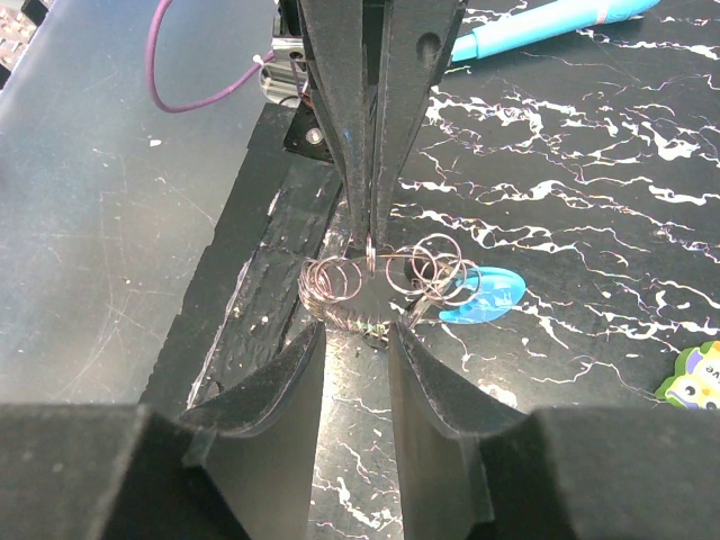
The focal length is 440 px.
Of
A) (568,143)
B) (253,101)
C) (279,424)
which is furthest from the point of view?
(253,101)

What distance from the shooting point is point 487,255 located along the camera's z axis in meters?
0.445

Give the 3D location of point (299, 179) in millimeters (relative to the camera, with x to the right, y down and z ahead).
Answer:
(-68, -107, 497)

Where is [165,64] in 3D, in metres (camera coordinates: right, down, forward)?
(-0.253, -0.273, 0.568)

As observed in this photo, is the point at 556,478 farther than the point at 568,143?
No

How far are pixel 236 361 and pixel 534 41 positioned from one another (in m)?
0.477

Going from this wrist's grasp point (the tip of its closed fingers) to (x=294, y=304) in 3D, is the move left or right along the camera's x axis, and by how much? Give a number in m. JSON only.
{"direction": "left", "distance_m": 0.068}

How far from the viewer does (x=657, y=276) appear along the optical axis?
0.418 metres

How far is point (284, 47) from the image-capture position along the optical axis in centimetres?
19.0

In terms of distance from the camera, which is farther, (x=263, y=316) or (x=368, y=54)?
(x=263, y=316)

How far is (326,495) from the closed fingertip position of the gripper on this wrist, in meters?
0.317

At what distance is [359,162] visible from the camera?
0.162 metres

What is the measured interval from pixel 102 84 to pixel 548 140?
56.1 cm

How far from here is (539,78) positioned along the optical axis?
1.609ft

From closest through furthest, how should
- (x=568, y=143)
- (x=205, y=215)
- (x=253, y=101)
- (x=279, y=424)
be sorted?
(x=279, y=424)
(x=568, y=143)
(x=205, y=215)
(x=253, y=101)

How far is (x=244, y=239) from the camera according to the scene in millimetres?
485

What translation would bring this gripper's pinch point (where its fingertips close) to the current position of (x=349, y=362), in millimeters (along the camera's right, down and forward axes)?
(-10, 67, 286)

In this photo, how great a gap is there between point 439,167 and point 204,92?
0.309 metres

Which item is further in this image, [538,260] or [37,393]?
[37,393]

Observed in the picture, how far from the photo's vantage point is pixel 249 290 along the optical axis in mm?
470

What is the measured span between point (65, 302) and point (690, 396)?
2.072ft

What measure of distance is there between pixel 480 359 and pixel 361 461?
0.483ft

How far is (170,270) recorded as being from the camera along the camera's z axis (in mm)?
487

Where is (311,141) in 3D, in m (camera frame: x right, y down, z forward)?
(-0.056, -0.152, 0.503)

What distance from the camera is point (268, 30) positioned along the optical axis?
56.0 centimetres

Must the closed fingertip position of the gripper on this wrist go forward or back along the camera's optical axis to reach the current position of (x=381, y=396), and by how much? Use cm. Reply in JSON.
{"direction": "forward", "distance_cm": 27.3}

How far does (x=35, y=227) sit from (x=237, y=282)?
277 mm
